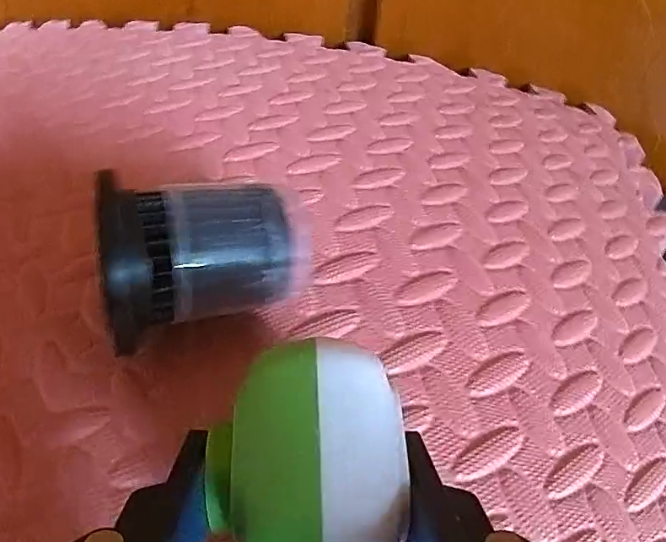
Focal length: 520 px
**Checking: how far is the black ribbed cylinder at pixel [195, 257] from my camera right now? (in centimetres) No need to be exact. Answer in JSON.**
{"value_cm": 14}

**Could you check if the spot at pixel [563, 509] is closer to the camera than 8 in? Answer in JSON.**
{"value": true}

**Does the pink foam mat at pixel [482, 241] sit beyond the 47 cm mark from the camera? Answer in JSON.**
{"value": false}

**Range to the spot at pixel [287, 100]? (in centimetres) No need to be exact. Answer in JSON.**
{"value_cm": 29}

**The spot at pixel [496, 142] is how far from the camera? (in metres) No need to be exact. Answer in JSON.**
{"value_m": 0.28}

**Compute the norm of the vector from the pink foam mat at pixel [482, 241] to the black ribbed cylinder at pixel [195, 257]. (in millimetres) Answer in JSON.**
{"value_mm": 129}

